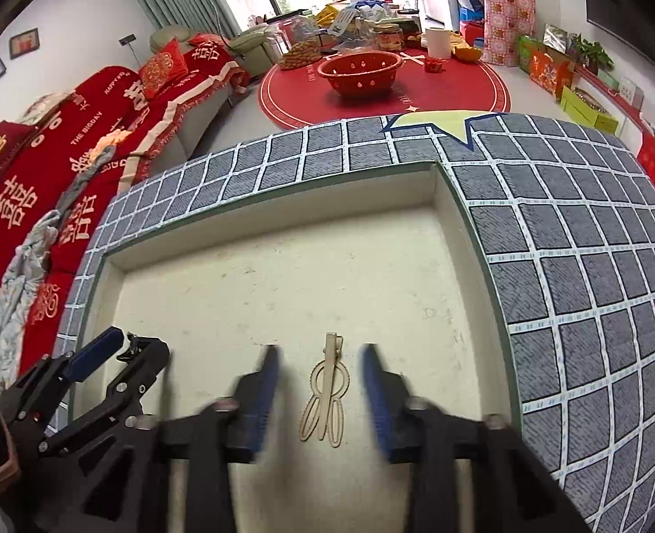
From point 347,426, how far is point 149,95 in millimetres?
2173

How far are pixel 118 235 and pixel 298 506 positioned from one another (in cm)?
35.1

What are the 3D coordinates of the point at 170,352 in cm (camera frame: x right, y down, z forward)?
(-10.8, 5.8, 15.7)

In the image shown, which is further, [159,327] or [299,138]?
[299,138]

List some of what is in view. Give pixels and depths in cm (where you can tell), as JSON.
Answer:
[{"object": "beige flat hair clip", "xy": [327, 393], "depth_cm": 12.2}, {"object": "shallow cream tray", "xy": [463, 223], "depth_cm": 12.0}, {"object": "grey checked cloth", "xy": [591, 257]}]

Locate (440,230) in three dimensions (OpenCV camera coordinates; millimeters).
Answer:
(68, -23, 154)

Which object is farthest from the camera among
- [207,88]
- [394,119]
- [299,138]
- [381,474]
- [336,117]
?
[207,88]

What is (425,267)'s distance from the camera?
14.5 cm

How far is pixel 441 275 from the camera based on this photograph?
141 millimetres

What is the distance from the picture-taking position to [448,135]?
0.663 ft

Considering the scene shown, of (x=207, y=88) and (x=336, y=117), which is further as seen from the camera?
(x=207, y=88)

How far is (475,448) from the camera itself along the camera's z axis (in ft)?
0.194

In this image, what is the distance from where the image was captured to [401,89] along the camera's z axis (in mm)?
487

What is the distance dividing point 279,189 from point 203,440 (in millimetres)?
140

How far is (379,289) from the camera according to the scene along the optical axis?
145 mm

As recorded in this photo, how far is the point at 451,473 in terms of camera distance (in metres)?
0.046

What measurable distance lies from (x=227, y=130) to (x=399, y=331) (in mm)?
1818

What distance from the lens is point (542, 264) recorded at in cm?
12.7
